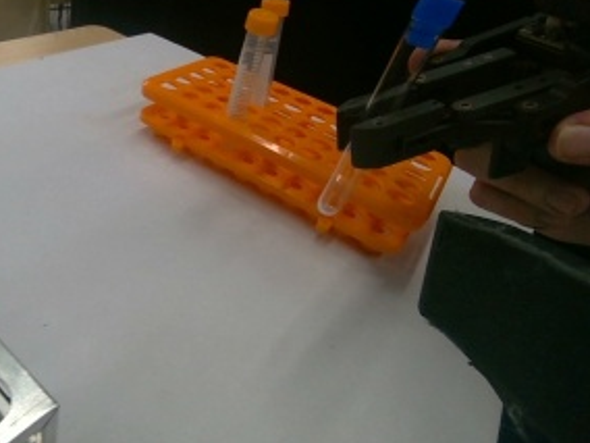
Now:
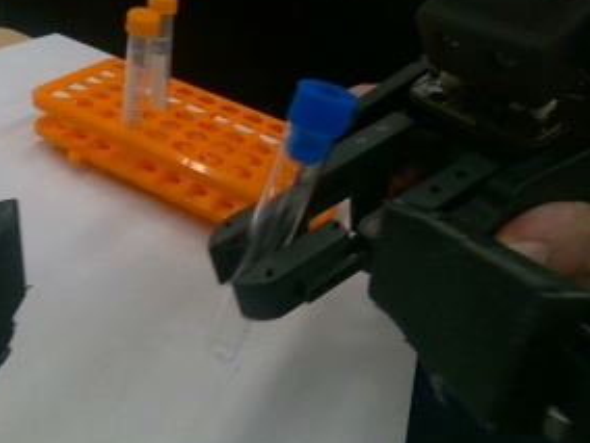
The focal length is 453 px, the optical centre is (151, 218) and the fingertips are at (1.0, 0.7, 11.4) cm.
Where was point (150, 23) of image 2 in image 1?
[270, 23]
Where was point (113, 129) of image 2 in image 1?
[217, 120]
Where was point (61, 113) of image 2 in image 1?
[168, 103]
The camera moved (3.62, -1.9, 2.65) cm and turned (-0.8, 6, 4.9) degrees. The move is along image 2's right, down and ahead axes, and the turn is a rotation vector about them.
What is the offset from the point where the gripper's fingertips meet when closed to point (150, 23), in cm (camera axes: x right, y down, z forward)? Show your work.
In image 1: (270, 23)
Lens distortion: small
Corrected for the turn = (270, 23) rotated by (0.8, -6, -4.9) degrees = (204, 12)
Disparity in x = 204 - 150 = 54 px
Pixels from centre = 204 - 151 = 53 px
Depth = (focal length * move right - pixels from centre * move ahead) / disparity = (453 * 3.62 - 53 * 2.65) / 54 = (1639.86 - 140.45) / 54 = 1499.41 / 54 = 27.8 cm
Right of the camera = (x - centre x) * depth / focal length = (150 - 151) * 27.8 / 453 = -0.1 cm
Down from the camera = (y - centre y) * depth / focal length = (23 - 218) * 27.8 / 453 = -12.0 cm
From the fingertips = (right, down, depth) - fingertips = (-0.1, -12.0, 27.8) - (1.0, 0.7, 11.4) = (-1.1, -12.7, 16.4) cm
Between the fingers? no
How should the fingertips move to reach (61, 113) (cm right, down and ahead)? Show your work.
In image 1: (168, 103)
Lens distortion: small
Corrected for the turn = (168, 103) rotated by (0.8, -6, -4.9) degrees = (110, 97)
Disparity in x = 110 - 61 = 49 px
Pixels from centre = 110 - 151 = -41 px
Depth = (focal length * move right - pixels from centre * move ahead) / disparity = (453 * 3.62 - (-41) * 2.65) / 49 = (1639.86 - (-108.65)) / 49 = 1748.51 / 49 = 35.7 cm
Right of the camera = (x - centre x) * depth / focal length = (61 - 151) * 35.7 / 453 = -7.1 cm
Down from the camera = (y - centre y) * depth / focal length = (113 - 218) * 35.7 / 453 = -8.3 cm
From the fingertips = (right, down, depth) - fingertips = (-7.1, -8.3, 35.7) - (1.0, 0.7, 11.4) = (-8.1, -9.0, 24.3) cm
Between the fingers? no
